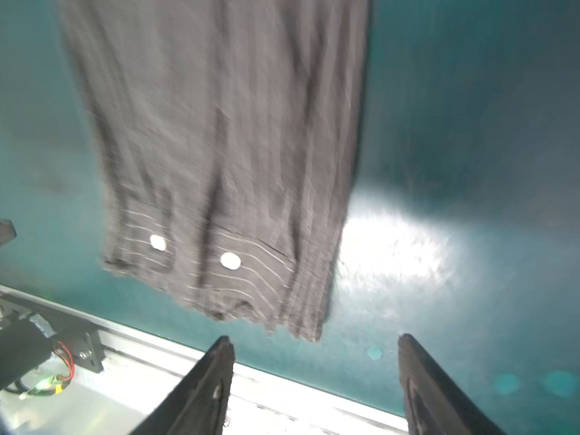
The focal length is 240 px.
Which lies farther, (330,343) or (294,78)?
(330,343)

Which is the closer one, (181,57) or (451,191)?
(451,191)

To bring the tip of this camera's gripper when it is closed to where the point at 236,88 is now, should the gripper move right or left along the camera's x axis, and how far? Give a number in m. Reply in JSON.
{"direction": "left", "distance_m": 0.040}

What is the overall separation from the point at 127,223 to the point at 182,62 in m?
0.149

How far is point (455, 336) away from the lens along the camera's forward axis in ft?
0.522

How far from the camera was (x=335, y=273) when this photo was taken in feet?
0.594

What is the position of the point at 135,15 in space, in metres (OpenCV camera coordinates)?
(-0.104, -0.129, 0.170)

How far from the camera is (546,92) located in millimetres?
107

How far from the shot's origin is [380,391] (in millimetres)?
198

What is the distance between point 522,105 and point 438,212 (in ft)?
0.206

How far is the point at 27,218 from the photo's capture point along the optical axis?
1.078 ft

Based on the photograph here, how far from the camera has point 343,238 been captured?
6.72 inches

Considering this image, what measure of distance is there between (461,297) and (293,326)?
126mm

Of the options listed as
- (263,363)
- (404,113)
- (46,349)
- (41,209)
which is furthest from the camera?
(46,349)

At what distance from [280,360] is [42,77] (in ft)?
1.086

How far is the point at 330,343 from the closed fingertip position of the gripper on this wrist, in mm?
121

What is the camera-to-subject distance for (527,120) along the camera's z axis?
0.112 m

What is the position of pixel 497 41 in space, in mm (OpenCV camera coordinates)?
(100, -79, 109)

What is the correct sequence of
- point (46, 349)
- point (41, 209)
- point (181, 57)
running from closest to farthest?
point (181, 57)
point (41, 209)
point (46, 349)

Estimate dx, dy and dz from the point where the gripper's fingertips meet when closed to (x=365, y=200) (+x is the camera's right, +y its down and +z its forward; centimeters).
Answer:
(4.4, -5.9, 6.1)

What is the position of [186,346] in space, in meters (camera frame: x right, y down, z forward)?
(-0.114, 0.134, 0.283)

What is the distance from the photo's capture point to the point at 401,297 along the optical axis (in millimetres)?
166

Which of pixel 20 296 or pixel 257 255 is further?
pixel 20 296

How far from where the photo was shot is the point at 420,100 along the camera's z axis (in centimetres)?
12.8

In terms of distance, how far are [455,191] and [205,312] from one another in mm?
223

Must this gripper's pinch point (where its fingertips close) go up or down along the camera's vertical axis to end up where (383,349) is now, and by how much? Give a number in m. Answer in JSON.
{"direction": "down", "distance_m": 0.046}

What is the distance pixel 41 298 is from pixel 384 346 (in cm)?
46.3
